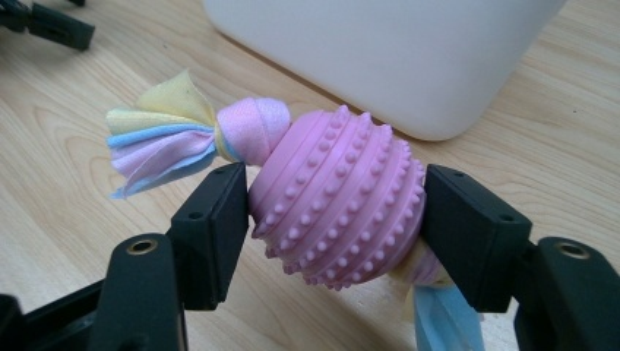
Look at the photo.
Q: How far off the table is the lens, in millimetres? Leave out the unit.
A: 171
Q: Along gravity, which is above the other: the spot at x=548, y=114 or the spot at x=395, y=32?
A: spot at x=395, y=32
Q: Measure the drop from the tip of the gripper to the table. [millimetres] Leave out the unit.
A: 73
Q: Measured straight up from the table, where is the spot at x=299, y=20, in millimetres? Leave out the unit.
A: 59
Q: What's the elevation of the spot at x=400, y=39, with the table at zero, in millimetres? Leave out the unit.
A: 74
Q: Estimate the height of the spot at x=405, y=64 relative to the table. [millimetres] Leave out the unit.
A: 62
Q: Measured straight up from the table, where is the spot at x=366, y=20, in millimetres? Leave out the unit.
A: 77
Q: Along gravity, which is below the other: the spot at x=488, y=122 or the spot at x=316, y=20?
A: spot at x=488, y=122
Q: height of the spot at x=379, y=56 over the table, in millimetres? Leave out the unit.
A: 59
